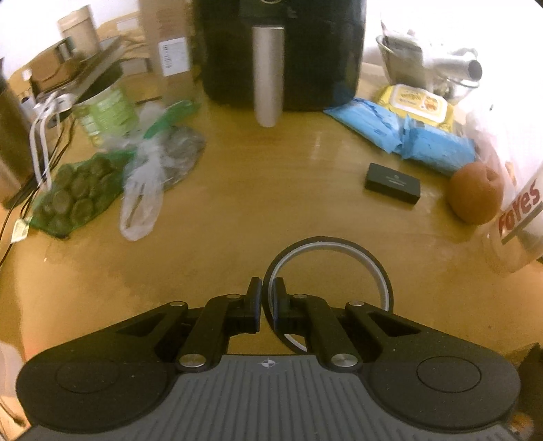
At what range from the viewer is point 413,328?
6.8cm

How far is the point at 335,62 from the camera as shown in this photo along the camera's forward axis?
0.306 m

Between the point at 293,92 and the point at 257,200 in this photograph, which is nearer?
the point at 257,200

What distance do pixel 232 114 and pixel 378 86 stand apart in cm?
30.4

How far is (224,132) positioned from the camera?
35.0 centimetres

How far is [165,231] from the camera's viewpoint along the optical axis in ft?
0.866

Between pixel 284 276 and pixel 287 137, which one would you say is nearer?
pixel 284 276

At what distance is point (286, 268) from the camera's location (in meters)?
0.242

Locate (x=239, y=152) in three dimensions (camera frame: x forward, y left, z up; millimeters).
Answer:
(328, 42, 90)

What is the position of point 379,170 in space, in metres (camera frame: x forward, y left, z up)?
(0.288, -0.130, 0.060)

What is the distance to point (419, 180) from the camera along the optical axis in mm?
302

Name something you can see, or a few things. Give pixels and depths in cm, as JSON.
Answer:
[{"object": "wooden table", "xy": [235, 209], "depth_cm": 27.8}, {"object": "tape roll", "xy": [328, 272], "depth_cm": 23.9}]

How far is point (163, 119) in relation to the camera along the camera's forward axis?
1.051ft

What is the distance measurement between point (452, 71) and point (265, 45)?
27.9 centimetres

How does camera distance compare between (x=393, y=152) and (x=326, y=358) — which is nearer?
(x=326, y=358)

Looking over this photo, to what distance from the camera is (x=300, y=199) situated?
285 millimetres

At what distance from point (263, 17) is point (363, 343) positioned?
0.329 meters

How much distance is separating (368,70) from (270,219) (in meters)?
0.461
